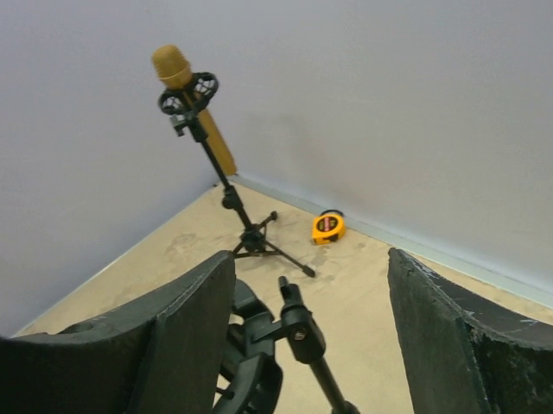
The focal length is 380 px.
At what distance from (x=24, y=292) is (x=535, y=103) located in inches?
36.64

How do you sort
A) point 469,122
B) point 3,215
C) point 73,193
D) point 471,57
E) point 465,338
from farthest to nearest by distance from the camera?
point 73,193 → point 3,215 → point 469,122 → point 471,57 → point 465,338

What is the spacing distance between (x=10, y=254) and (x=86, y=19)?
47.4cm

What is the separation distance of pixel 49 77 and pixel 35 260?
36.1 centimetres

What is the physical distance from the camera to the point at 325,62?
0.504 meters

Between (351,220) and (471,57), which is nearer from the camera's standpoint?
(471,57)

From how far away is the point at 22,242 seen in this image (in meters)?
0.778

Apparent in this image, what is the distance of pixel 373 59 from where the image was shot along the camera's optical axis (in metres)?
0.440

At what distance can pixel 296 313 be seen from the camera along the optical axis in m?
0.210

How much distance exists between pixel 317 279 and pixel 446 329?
1.710 ft

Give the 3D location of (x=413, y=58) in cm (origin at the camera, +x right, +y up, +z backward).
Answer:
(15.1, 16.4, -40.1)

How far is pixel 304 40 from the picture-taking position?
1.674 feet

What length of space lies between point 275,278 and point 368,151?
0.844 feet

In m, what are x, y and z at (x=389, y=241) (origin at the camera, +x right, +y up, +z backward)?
(0.186, -0.056, -0.604)

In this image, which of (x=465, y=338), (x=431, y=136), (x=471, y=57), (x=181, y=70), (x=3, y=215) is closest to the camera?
(x=465, y=338)

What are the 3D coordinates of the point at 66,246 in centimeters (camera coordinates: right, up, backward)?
(-43.8, -8.3, -82.9)

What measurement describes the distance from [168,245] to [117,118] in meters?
0.286

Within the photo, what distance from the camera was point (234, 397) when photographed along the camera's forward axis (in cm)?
18.2

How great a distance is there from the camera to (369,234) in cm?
63.2

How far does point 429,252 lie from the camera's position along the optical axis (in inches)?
21.98

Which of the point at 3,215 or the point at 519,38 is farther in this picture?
the point at 3,215

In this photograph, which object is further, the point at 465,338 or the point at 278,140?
the point at 278,140

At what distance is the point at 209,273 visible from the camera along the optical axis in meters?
0.114
